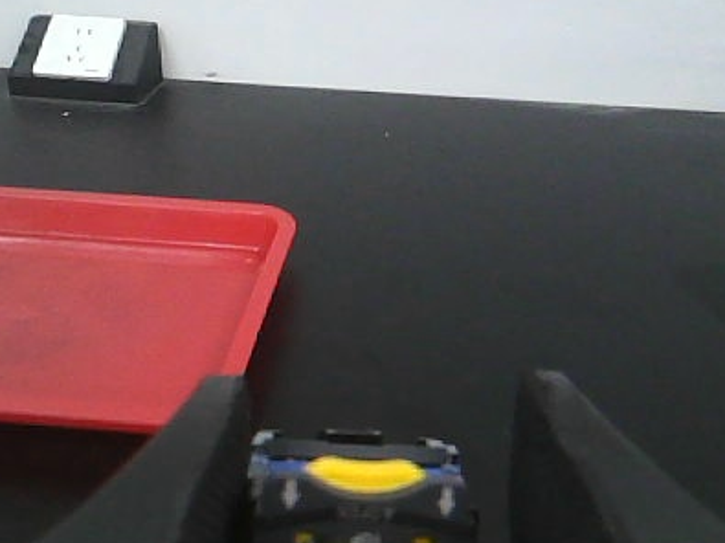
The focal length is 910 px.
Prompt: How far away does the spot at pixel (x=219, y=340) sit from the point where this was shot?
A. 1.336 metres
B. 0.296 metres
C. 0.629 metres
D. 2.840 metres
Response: C. 0.629 metres

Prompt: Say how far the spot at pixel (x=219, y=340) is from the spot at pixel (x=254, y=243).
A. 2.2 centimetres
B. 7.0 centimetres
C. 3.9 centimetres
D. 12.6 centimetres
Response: D. 12.6 centimetres

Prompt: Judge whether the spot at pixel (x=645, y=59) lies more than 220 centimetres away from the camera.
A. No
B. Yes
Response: A. No

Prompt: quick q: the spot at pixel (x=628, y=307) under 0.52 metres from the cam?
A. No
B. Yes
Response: A. No

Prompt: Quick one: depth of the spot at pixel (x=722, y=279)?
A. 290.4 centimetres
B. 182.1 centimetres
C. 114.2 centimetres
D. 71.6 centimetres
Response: D. 71.6 centimetres

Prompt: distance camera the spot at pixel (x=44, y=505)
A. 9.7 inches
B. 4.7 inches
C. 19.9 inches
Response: C. 19.9 inches

